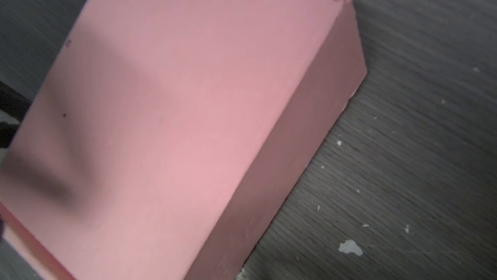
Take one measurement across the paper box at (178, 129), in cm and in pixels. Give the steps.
Real size ~ 12.4 cm
Edge pixels: (59, 52), (284, 199)
Size in the image = sqrt((284 - 59)**2 + (199 - 52)**2) = 269 px
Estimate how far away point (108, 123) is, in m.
0.095
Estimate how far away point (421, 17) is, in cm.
10.8
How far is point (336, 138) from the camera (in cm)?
11.3
